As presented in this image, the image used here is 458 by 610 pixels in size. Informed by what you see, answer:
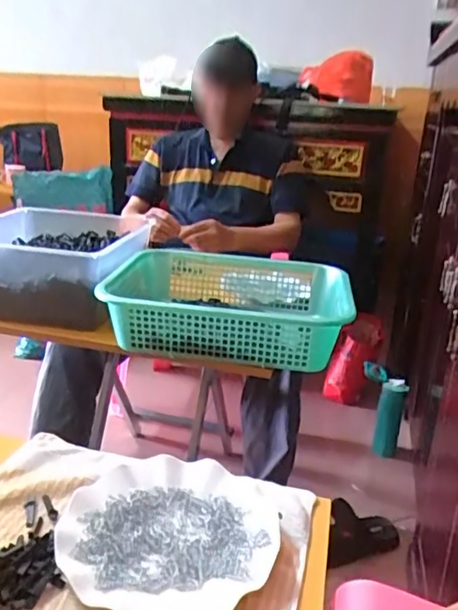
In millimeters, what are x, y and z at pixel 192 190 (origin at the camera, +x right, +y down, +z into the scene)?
(-105, -327, 1567)

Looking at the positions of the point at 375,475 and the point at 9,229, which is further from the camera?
the point at 375,475

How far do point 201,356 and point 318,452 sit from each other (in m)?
0.78

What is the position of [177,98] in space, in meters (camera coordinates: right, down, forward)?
(-0.170, -0.680, 1.813)

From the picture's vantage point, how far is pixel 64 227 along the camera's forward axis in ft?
3.71

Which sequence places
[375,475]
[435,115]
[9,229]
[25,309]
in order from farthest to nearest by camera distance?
[435,115]
[375,475]
[9,229]
[25,309]

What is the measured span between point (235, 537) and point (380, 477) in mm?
1043

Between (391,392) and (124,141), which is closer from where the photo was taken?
(391,392)

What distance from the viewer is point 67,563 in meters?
0.43

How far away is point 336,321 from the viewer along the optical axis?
0.76 m

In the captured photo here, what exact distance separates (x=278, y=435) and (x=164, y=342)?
0.40 metres

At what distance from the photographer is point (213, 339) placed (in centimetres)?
81.5

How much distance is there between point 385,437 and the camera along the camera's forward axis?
1.51 metres

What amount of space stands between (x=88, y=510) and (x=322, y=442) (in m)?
1.11

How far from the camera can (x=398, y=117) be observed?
6.247ft

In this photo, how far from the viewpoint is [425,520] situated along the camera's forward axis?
3.907ft

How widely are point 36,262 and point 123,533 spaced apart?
0.54 metres

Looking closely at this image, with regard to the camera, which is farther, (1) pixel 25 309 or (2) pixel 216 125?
(2) pixel 216 125

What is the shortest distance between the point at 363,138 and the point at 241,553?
1663 millimetres

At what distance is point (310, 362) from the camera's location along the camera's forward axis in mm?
807

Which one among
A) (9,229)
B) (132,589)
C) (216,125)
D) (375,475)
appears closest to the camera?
(132,589)

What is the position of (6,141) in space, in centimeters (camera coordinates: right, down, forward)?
(-101.8, -75.0, 251.8)

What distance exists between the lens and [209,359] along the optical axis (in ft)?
2.75
